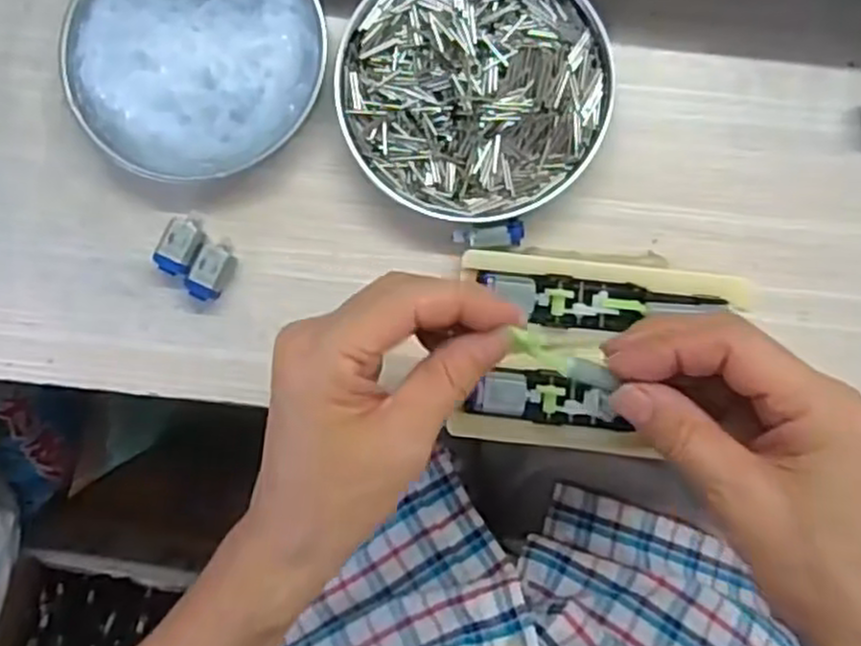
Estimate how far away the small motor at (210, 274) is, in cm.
37.9
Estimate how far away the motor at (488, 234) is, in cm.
37.1
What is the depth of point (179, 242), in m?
0.374
